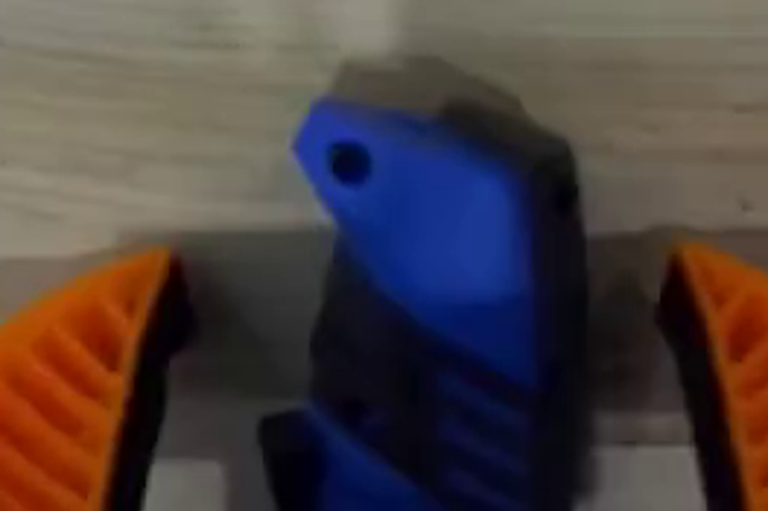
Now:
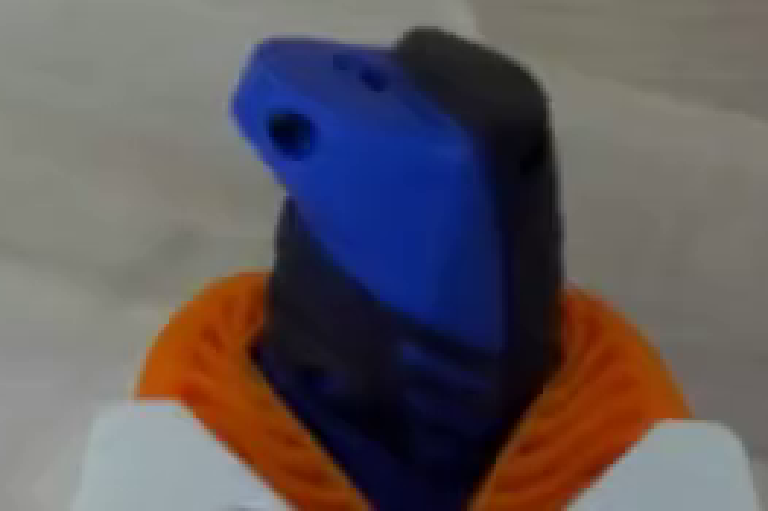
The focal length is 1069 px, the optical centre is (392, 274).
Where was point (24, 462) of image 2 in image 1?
out of view
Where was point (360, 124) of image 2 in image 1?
moved
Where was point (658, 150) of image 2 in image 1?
hidden
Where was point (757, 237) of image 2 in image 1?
out of view
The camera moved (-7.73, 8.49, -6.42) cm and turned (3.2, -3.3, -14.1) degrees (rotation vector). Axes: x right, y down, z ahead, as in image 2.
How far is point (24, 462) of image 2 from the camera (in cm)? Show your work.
Match in image 1: out of view, so can't triangulate
Estimated depth ~ 32.7 cm
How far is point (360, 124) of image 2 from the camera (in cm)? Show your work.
Match in image 1: it moved, so can't triangulate
Estimated depth ~ 16.1 cm
